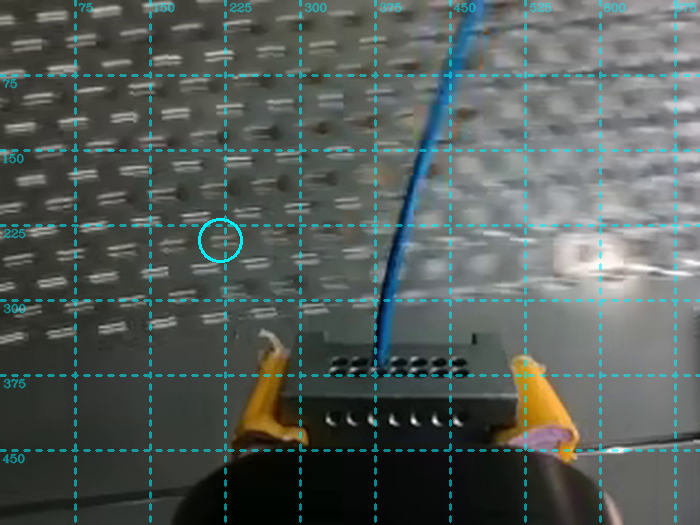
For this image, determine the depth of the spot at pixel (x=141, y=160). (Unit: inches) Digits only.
10.3
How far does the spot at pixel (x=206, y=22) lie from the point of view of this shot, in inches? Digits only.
10.2
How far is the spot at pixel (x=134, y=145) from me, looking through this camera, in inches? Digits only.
10.3
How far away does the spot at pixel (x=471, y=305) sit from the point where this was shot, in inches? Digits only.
10.4
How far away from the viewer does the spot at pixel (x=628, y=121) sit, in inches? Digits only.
10.3
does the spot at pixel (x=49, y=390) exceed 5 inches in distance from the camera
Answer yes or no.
Yes
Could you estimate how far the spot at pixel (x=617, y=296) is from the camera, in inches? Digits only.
10.3
